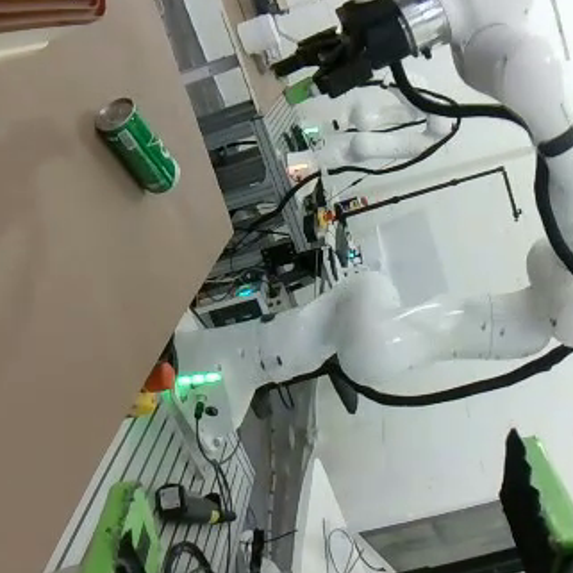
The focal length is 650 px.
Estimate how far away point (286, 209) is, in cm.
262.7
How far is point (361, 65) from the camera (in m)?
0.725
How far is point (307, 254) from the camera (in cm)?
287.8
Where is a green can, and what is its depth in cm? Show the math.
Pixel: (138, 147)
Opposite edges: (119, 161), (155, 135)
Size in the image = sqrt((155 - 119)**2 + (161 - 135)**2) = 44 px
Actual size ~ 5.4 cm
Distance from the camera = focal length * actual size / size in the image = 650 * 5.4 / 44 = 79.8 cm
